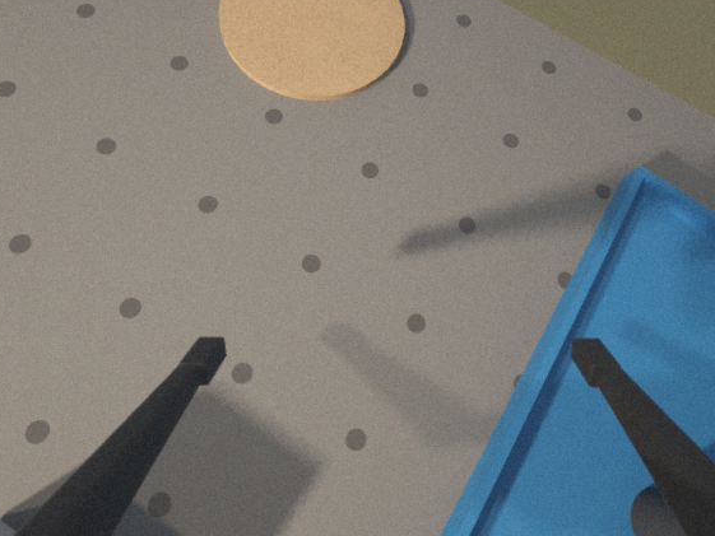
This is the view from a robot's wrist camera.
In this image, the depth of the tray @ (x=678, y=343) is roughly 22 centimeters.
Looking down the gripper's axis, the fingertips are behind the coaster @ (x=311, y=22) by 13 centimeters.
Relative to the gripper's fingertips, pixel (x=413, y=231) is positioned 1 centimeter right, 1 centimeter up and 8 centimeters forward.
